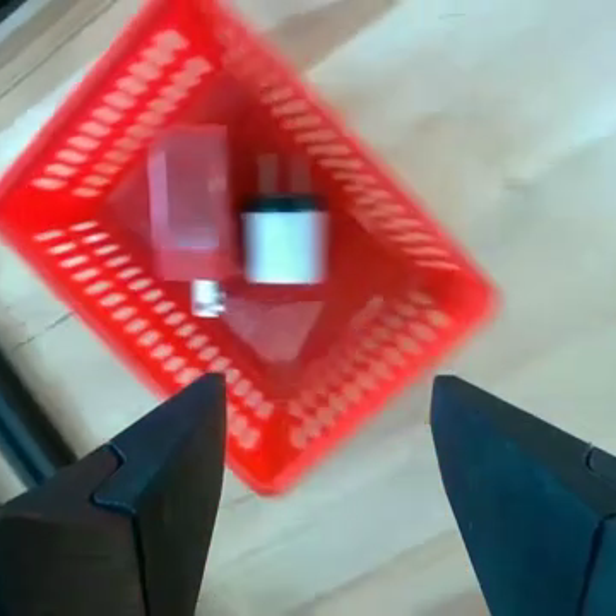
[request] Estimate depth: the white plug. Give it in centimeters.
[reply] 21.2 centimetres
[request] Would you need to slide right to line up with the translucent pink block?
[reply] No
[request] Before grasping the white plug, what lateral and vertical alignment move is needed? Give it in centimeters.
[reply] 0.9 centimetres to the left, 0.9 centimetres up
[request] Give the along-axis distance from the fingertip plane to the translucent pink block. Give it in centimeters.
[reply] 10.4 centimetres
